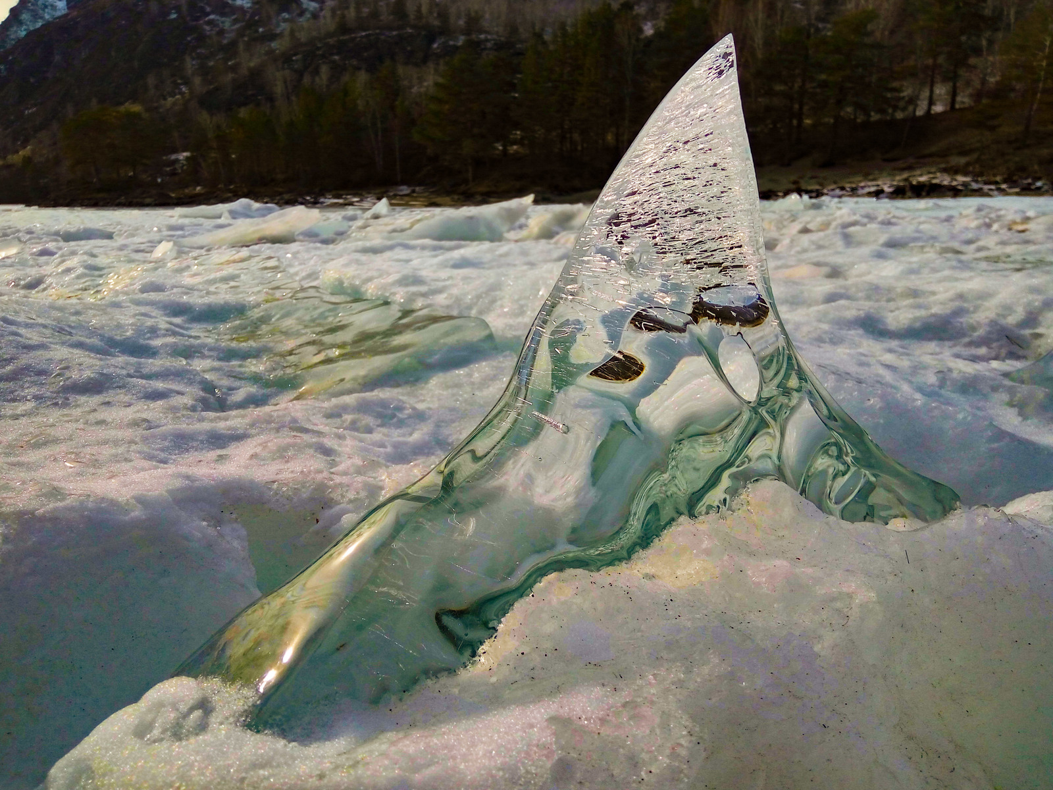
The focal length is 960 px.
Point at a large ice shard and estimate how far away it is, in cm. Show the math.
Pixel: (584, 432)
Edges: (268, 727), (763, 268)
Apparent size = √((763 - 268)² + (727 - 268)²) = 675 px
Actual size ≈ 36.0 cm
Depth = focal length × actual size / apparent size = 960 × 36.0 / 675 = 51.2 cm
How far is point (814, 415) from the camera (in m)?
0.534
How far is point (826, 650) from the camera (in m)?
0.410
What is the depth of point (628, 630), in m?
0.423
